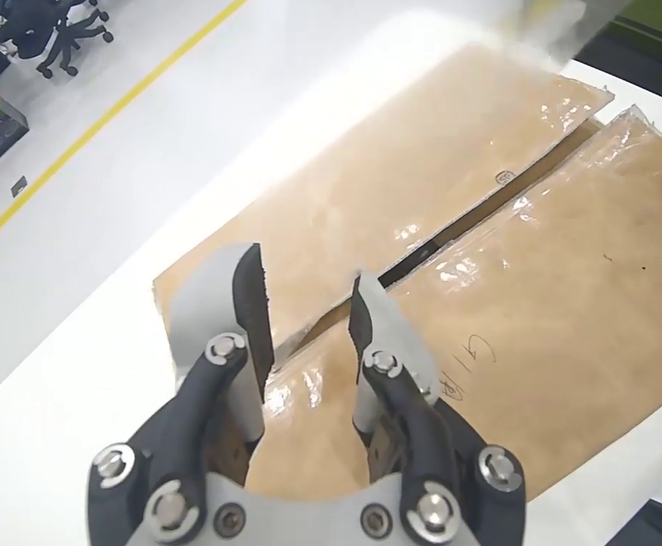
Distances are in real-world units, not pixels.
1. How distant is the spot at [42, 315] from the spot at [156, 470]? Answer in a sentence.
My estimate is 179.6 centimetres.
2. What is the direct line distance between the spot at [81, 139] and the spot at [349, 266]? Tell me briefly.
Estimated: 230.7 centimetres.
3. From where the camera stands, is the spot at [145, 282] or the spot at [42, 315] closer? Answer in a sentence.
It looks like the spot at [145, 282] is nearer.
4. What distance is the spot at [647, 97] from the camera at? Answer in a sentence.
The depth is 38.7 centimetres.
